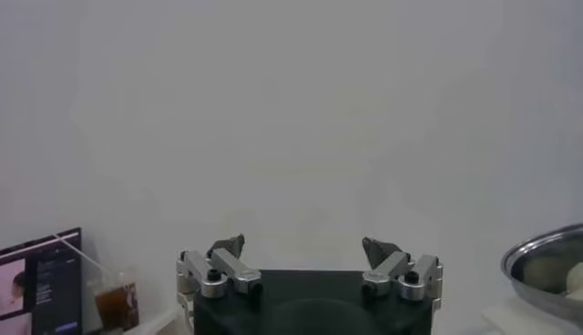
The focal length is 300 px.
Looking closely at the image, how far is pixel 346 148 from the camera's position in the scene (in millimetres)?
650

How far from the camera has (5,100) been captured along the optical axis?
29.20 inches

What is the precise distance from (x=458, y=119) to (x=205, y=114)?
54.9 centimetres

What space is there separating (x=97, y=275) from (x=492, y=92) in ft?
3.21

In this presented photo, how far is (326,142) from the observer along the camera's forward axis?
2.147 feet

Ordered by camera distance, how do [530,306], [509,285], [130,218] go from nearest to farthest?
[530,306]
[509,285]
[130,218]

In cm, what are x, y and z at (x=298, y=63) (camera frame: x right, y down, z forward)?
(1.5, -23.8, 65.5)

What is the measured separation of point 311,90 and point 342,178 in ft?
0.67

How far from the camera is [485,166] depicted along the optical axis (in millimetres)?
618

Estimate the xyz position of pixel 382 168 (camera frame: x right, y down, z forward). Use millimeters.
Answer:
(193, -8, 641)

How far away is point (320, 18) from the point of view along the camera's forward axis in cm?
64.4

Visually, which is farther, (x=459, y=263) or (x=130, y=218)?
(x=130, y=218)

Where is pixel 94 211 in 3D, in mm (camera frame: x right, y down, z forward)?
(-480, 95, 725)

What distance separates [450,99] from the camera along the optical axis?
2.054 ft

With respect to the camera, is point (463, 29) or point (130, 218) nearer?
point (463, 29)

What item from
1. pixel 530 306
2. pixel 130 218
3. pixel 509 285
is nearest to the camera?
pixel 530 306

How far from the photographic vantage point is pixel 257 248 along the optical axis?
674 mm

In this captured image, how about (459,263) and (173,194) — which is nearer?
(459,263)

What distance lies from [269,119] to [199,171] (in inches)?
7.91

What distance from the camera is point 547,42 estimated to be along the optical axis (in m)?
0.61

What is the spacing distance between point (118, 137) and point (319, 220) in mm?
512

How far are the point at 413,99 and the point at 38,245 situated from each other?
3.081 feet

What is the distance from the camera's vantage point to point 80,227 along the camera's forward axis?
730 mm
